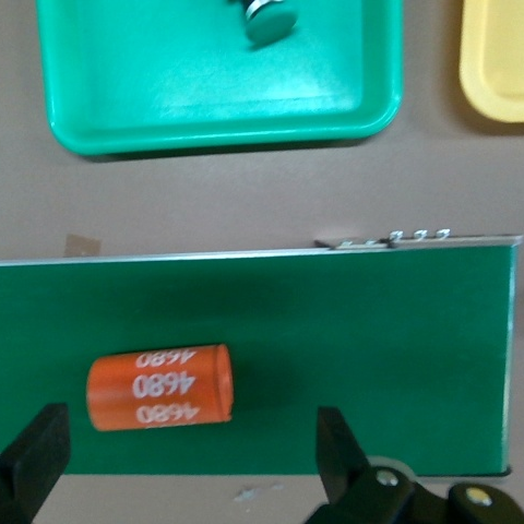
Input: lateral/vertical alignment correction for the green tray at (x=150, y=75)
Output: It needs 4.4 centimeters to the left and 18.3 centimeters up.
Input: How far apart are the fingertips and the orange cylinder at (x=179, y=386)?
Output: About 6.6 centimeters from the orange cylinder at (x=179, y=386).
Input: How far away along the pointing direction is the green tray at (x=150, y=75) from the gripper fingertips?
Output: Still 17.8 centimeters.
